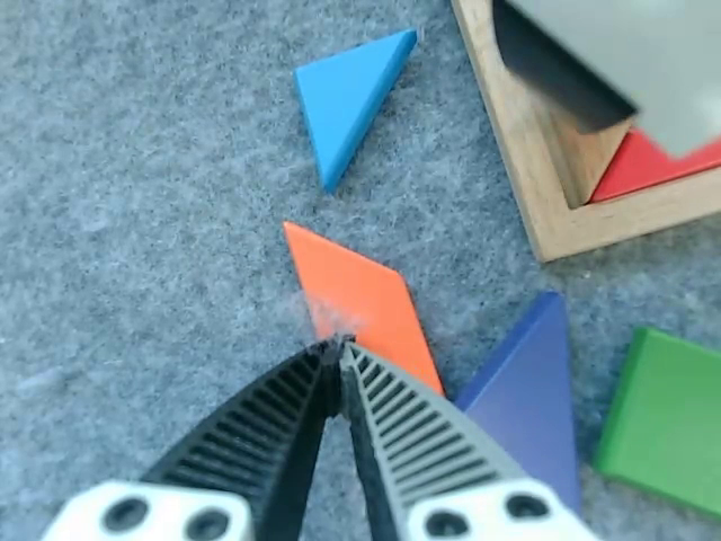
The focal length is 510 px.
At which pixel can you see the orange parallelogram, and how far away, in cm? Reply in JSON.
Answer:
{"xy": [363, 302], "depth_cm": 12.7}

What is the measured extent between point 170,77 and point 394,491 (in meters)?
0.13

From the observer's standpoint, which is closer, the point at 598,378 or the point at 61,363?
the point at 598,378

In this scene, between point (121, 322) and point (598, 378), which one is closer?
point (598, 378)

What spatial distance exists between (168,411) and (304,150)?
83 mm

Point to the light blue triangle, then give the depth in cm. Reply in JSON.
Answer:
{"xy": [346, 95], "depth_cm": 13.3}

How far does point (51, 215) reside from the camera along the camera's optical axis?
6.06 inches

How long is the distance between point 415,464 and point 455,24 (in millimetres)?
115

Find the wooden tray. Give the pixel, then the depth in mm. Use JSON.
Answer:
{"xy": [530, 179], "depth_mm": 124}

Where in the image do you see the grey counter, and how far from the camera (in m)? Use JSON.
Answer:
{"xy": [134, 227], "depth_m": 0.149}

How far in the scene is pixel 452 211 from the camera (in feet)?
0.44

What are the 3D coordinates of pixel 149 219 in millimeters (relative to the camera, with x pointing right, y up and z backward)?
(-61, 15, -149)

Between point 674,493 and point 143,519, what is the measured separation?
0.11 meters

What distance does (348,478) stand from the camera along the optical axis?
0.441 ft

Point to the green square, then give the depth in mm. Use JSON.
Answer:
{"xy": [666, 422], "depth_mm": 113}

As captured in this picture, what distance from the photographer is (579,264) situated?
129 mm

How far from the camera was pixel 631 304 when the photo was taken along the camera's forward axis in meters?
0.13

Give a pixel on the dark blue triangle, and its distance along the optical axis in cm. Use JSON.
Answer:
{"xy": [530, 389], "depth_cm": 11.7}

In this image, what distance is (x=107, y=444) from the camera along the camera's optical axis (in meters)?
0.14

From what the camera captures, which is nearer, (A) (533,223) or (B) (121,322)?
(A) (533,223)

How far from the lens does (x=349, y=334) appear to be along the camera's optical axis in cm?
12.7

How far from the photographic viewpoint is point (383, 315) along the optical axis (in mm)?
126

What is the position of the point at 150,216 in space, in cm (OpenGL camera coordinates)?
(-6.1, 1.5, -14.9)
